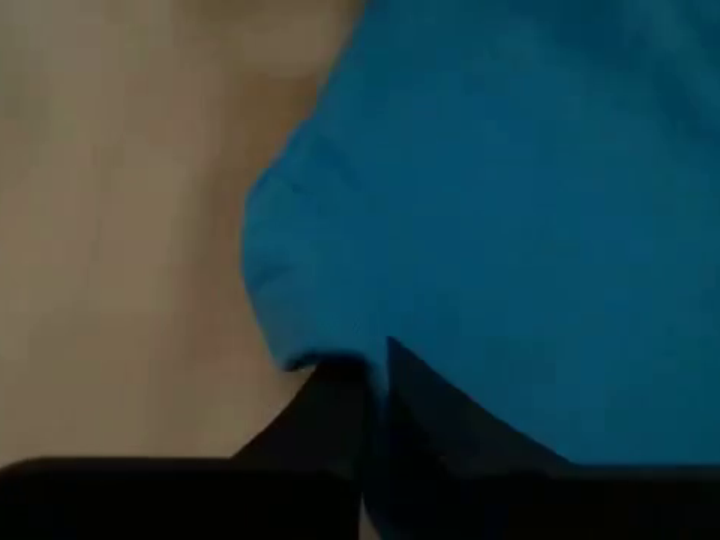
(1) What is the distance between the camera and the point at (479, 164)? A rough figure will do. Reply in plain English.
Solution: Relative to the camera, the point at (479, 164) sits at a depth of 0.16 m.
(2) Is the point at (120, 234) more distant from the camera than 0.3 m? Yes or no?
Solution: no
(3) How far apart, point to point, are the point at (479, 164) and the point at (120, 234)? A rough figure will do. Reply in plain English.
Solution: From the point at (479, 164) to the point at (120, 234) it is 0.12 m.
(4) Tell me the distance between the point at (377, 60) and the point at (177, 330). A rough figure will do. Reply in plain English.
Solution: The direct distance between the point at (377, 60) and the point at (177, 330) works out to 0.12 m.
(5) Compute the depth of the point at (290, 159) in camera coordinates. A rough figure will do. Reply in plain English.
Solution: Relative to the camera, the point at (290, 159) sits at a depth of 0.16 m.
